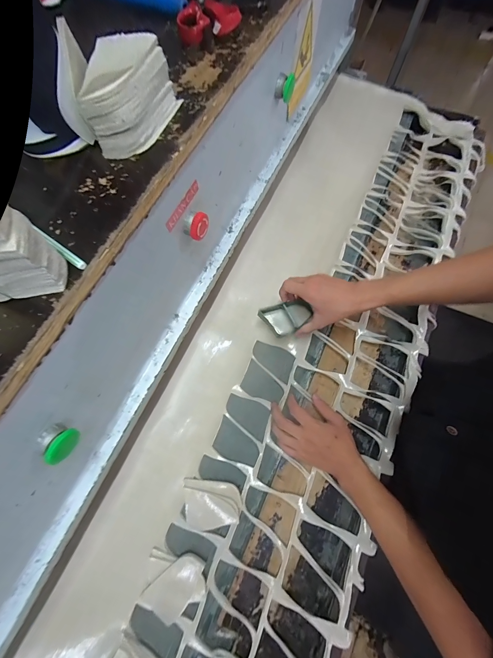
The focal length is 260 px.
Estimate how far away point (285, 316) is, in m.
0.496
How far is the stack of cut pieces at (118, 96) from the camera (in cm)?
28.6
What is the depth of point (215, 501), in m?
0.427
